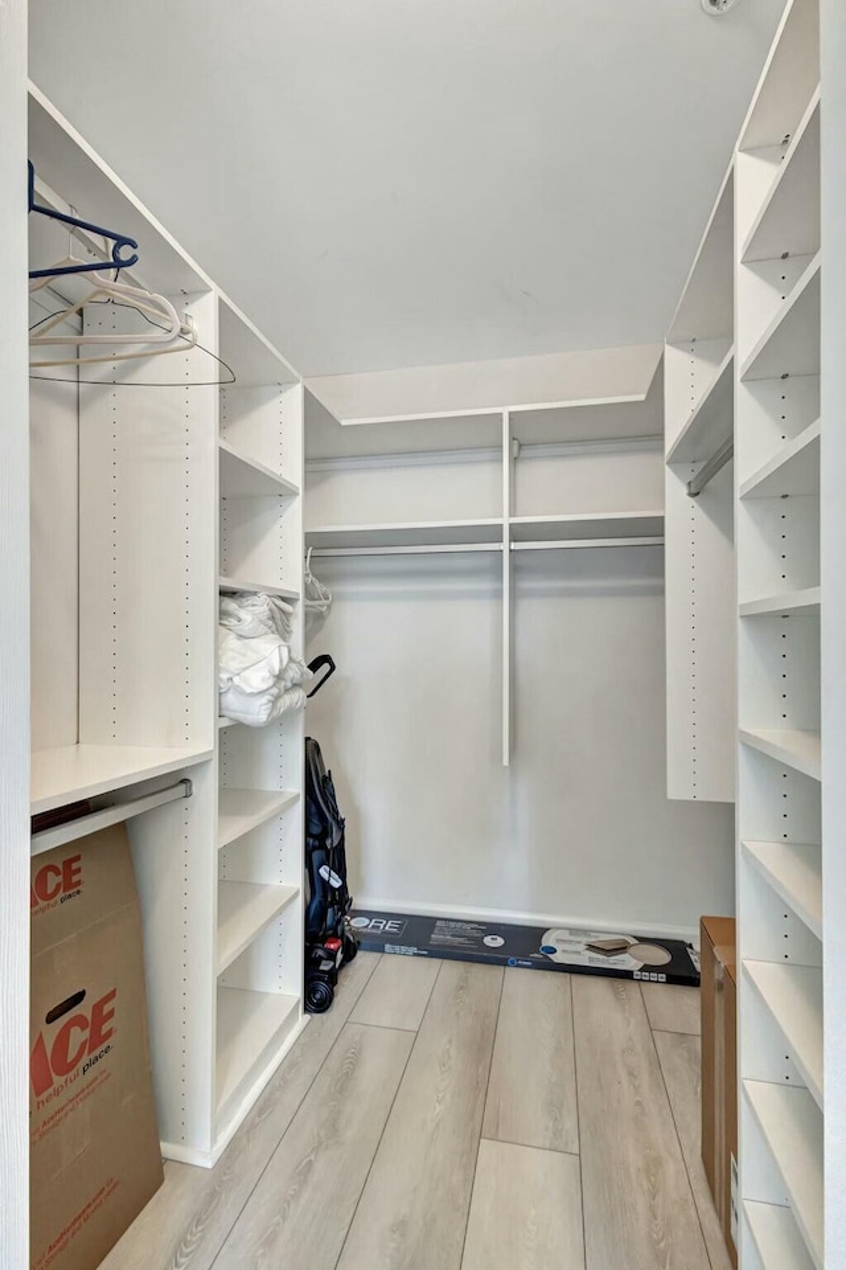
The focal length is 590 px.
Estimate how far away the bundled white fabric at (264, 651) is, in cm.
154.9
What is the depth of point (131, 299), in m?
1.08
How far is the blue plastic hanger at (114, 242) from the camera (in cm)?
98.7
